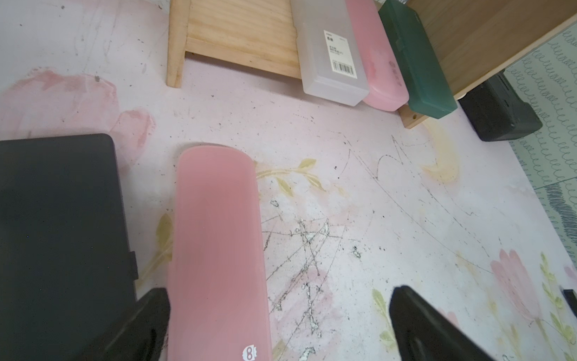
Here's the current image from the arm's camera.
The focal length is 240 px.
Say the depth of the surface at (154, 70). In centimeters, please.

24.4cm

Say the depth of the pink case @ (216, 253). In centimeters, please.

19.5cm

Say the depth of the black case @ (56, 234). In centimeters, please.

14.7cm

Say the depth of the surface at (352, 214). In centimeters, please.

30.0cm

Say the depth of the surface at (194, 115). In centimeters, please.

24.8cm

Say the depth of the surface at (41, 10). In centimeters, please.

21.1cm

